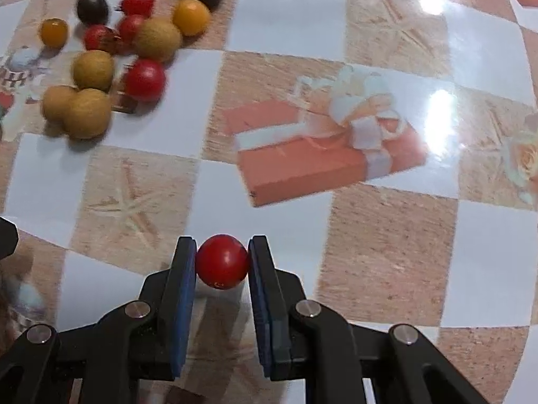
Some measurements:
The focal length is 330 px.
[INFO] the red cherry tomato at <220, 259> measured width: 2 centimeters.
